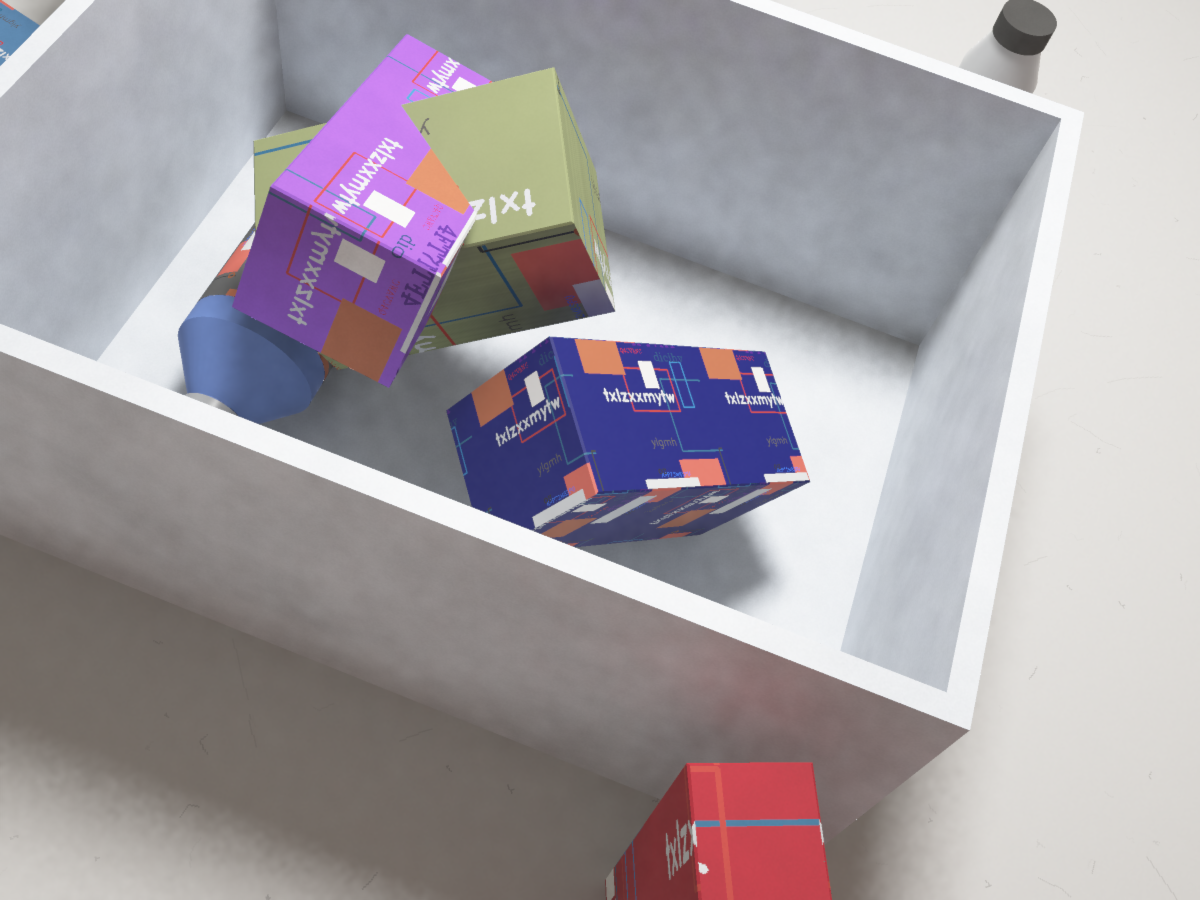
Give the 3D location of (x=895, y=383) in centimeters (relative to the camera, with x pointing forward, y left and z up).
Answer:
(64.4, -15.9, 3.6)

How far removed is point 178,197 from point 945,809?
1.532ft

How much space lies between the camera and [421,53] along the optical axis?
1.669 feet

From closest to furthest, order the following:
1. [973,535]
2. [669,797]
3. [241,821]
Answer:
[669,797] < [973,535] < [241,821]

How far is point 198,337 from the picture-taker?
52.7cm

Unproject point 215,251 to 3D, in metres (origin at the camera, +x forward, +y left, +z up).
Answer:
(0.623, 0.201, 0.104)

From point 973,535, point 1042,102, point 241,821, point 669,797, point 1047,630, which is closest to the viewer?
point 669,797

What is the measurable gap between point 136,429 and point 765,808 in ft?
0.770

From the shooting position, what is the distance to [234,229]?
63.3 cm

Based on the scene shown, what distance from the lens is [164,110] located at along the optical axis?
1.814ft

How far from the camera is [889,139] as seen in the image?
1.831ft

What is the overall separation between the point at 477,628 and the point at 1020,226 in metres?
0.292

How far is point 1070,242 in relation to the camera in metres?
0.724

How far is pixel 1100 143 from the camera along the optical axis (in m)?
0.776

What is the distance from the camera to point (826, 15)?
803mm

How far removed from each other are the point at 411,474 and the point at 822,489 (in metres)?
0.205

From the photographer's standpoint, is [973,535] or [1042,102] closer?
[973,535]

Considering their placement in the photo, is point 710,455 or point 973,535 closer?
point 973,535

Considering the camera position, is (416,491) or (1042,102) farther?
(1042,102)

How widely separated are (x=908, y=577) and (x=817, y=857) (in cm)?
16.1

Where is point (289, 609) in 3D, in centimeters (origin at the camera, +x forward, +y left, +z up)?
(48.0, 12.5, -6.4)

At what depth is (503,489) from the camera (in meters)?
0.475

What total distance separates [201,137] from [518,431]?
25.9 centimetres
